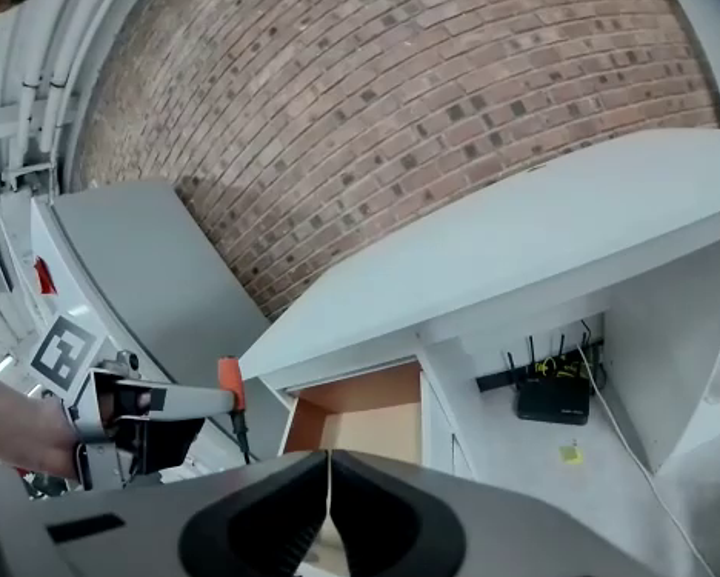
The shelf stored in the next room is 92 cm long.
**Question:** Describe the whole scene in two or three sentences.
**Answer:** A wide-angle view looks past dark gripper jaws toward white furniture with an open drawer and a shelf space holding a black device with antennas. On the left, a hand is using another gripper, which holds an orange and black tool. A curved-looking brick wall fills the background, with white pipes at the upper left.

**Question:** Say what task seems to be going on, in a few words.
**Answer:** Putting a tool in or taking it from a drawer

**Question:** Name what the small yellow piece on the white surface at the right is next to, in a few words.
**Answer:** The black device with antennas

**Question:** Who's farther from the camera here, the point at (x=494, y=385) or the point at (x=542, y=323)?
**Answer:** The point at (x=494, y=385) is the more distant one.

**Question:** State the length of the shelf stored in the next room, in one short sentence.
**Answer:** The shelf in the next room is 92 cm long.

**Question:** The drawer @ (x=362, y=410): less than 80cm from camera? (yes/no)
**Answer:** Yes.

